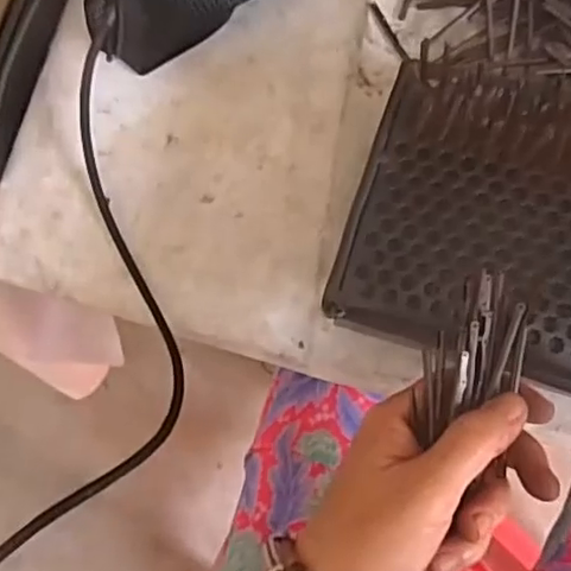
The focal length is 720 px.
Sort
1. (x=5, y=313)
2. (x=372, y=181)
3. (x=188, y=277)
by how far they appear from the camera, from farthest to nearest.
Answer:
1. (x=5, y=313)
2. (x=188, y=277)
3. (x=372, y=181)

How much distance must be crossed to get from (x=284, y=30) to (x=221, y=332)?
199 mm

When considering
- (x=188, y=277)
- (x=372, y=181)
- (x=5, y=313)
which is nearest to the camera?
(x=372, y=181)

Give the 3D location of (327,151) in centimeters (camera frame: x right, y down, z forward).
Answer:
(2.7, -8.4, 44.4)

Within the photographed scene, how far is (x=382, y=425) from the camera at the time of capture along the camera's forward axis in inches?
11.91

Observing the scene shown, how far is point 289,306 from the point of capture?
0.435 meters

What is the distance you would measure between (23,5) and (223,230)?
189 millimetres

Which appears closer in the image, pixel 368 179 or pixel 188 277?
pixel 368 179

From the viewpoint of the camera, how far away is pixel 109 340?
62.4cm

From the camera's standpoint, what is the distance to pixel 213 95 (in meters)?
0.466

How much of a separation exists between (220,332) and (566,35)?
11.09 inches

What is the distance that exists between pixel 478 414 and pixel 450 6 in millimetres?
289

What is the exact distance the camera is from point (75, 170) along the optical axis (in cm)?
45.4

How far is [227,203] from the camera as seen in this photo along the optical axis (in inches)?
17.72

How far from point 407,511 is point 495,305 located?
9.7 centimetres

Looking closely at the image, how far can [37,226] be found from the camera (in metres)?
0.460

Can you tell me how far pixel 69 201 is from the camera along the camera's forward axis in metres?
0.458

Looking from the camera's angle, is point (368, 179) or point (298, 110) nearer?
point (368, 179)

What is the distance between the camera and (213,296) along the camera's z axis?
0.441 meters

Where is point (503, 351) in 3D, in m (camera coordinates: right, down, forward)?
(0.096, 0.029, 0.310)

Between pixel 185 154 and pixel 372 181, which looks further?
pixel 185 154

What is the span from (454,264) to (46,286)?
0.818 ft

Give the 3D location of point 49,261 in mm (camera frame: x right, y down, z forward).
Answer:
(-141, -15, 457)
